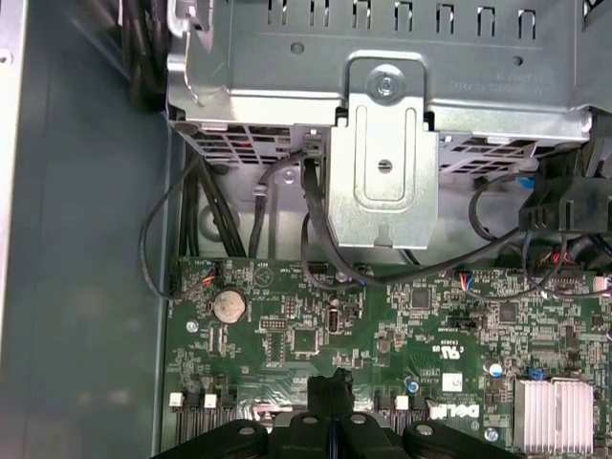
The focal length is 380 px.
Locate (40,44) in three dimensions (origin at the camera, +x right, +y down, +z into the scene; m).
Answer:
(-0.084, -0.061, 0.120)

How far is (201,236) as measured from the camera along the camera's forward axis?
0.857 feet

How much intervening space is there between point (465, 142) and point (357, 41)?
0.233 feet

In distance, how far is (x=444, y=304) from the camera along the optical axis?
247 mm

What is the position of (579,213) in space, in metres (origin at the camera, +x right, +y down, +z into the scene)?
(0.127, -0.010, 0.174)

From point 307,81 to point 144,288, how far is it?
0.141 meters

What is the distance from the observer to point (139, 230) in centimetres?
20.2

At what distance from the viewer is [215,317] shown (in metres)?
0.243

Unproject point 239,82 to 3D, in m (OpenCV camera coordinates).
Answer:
(-0.029, -0.067, 0.166)

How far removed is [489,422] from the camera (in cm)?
24.4

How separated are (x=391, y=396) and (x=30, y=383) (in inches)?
7.34

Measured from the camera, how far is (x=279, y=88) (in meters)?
0.167

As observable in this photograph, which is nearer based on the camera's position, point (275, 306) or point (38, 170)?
point (38, 170)

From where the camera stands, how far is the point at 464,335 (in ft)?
0.809

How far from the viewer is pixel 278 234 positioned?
0.852ft

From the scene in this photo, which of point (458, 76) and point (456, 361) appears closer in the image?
point (458, 76)

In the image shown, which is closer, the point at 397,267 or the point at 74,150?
the point at 74,150

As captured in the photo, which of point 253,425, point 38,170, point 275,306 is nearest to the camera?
point 253,425

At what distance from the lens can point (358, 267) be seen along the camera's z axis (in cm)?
24.5

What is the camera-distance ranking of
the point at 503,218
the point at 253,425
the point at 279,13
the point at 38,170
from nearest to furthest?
the point at 253,425 < the point at 38,170 < the point at 279,13 < the point at 503,218

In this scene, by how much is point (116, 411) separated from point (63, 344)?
64 mm

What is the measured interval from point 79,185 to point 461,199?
0.230 m

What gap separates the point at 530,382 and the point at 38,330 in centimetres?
26.6
